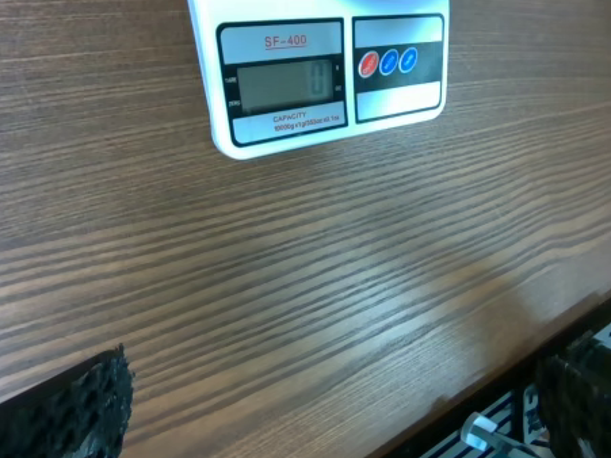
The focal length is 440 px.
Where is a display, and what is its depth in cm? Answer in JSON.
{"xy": [279, 86], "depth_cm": 21.2}
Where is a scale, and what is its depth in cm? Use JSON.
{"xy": [321, 49], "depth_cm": 21.9}
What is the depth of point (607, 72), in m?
0.41
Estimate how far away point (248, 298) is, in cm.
24.5
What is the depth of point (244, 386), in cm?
25.5
